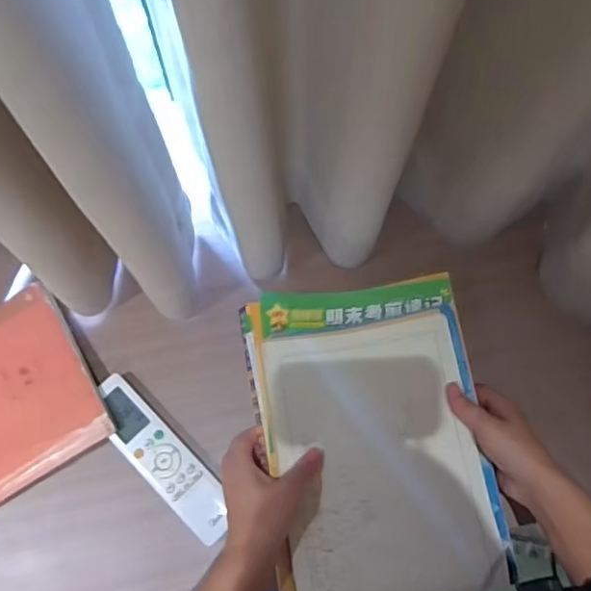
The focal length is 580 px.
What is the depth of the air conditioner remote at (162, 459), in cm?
57.6
